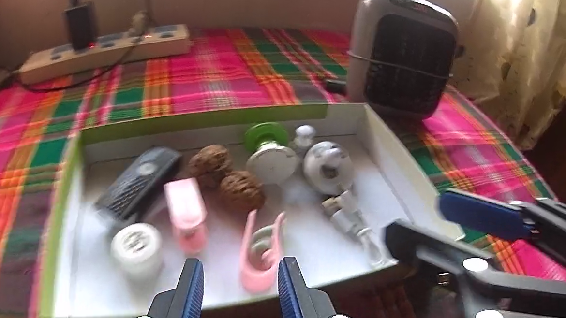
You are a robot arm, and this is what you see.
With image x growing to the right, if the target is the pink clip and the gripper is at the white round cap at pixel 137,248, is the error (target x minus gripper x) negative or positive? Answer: positive
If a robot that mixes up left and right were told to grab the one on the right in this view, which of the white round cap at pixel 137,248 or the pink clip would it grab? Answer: the white round cap
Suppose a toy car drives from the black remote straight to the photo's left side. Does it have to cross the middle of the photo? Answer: no
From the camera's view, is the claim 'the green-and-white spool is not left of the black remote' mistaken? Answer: no
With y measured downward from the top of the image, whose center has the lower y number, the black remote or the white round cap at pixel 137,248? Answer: the black remote
